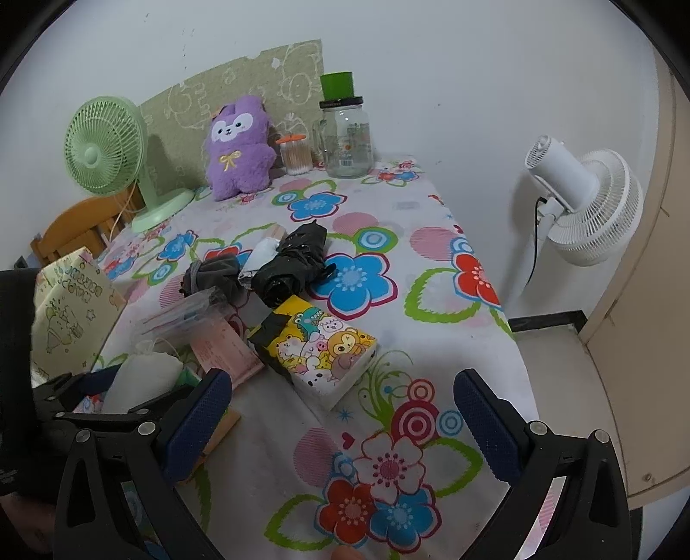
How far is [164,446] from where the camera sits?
0.182 ft

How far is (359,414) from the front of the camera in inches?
5.84

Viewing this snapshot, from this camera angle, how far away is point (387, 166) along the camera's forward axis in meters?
0.448

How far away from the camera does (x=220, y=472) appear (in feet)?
0.407

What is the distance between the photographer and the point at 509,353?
159 mm

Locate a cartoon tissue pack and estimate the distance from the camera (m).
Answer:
[319, 344], 0.159 m

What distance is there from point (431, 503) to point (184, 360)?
0.209 m

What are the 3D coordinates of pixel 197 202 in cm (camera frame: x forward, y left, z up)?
(47.4, 30.5, 19.4)

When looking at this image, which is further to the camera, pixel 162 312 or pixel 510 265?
pixel 510 265

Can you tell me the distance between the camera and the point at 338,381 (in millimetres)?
140

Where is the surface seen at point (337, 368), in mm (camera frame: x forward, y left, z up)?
(145, 3, -42)

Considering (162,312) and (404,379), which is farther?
(162,312)

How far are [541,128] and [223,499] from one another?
810mm

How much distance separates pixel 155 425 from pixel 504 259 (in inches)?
33.16

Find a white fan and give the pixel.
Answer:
[578, 203]

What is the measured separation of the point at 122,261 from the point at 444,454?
0.535m

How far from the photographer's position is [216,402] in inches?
3.59

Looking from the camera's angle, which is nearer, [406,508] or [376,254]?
[406,508]

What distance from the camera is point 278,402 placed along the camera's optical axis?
0.158 m
